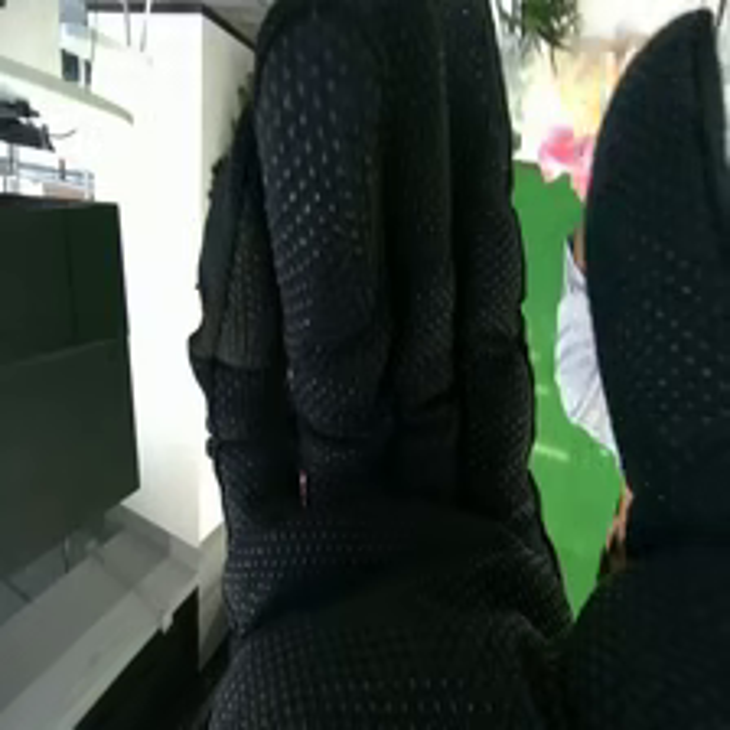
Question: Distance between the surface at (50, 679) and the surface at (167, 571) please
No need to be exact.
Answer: 0.7 m.

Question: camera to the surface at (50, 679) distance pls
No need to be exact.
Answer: 2.1 m.

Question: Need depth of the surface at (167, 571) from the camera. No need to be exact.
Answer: 2.6 m.

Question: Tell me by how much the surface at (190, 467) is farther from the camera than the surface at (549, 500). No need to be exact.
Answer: 1.0 m.

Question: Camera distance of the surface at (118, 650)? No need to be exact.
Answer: 2.2 m.

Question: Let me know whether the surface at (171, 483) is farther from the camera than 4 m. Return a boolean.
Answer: False

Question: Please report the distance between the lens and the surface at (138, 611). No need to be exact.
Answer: 2.4 m.

